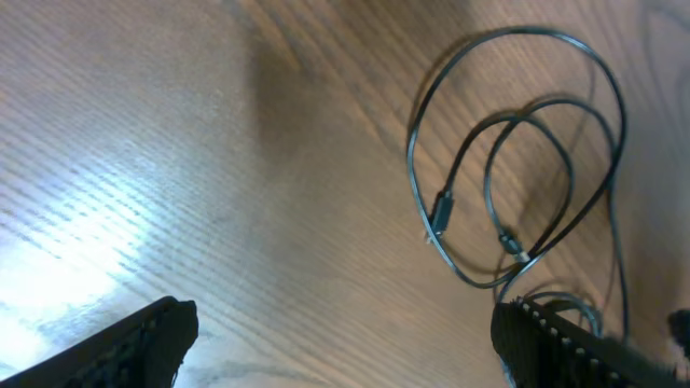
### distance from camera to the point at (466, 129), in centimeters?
27.7

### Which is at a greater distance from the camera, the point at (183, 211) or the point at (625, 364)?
point at (183, 211)

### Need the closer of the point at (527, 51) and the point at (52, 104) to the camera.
point at (52, 104)

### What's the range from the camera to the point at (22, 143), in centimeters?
18.9

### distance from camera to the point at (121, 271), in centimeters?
22.0

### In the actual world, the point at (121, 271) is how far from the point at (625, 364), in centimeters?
25.0

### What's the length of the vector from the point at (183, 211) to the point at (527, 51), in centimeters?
28.5

